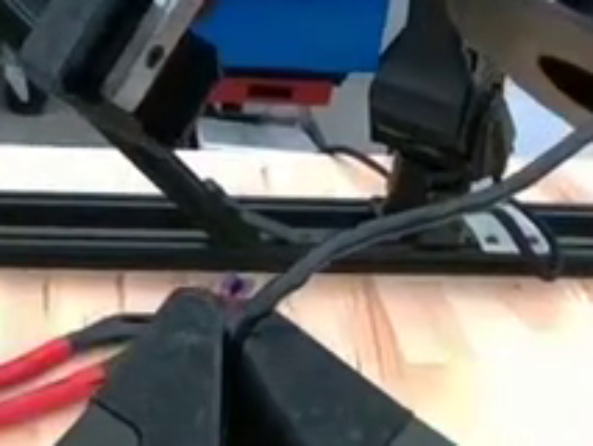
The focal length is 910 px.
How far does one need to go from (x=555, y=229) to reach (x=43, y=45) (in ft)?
1.918

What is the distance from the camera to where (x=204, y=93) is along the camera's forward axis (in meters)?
0.240

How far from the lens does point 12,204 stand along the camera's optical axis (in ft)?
2.101

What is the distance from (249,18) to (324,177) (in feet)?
4.214

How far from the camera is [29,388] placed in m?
0.510

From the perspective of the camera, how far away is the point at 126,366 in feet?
0.272

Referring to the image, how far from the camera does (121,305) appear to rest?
590 millimetres

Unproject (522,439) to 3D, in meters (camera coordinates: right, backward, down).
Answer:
(0.122, -0.540, 0.120)

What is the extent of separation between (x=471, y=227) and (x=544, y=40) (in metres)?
0.510

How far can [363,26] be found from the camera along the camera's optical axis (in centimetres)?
203.4

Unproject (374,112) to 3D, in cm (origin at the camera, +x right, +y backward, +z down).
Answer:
(5.0, -63.0, -7.5)

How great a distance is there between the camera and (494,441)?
534mm

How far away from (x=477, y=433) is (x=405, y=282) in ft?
0.473

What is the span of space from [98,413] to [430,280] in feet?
1.979

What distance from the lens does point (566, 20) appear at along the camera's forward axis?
0.174 m

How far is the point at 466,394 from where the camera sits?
56.5 centimetres

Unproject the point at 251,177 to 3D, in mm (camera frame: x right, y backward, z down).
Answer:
(-40, -752, -38)

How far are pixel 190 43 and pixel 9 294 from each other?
0.402m
